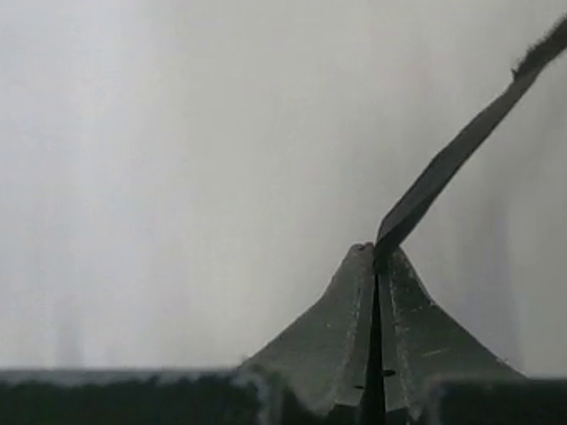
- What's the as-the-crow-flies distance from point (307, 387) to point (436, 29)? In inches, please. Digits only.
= 9.7
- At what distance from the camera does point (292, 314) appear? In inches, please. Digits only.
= 13.1
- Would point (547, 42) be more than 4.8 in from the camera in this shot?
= Yep.
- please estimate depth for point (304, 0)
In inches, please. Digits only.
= 13.7
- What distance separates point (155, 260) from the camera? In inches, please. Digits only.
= 16.4
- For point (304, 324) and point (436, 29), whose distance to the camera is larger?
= point (436, 29)
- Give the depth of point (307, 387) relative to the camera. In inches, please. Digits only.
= 2.9
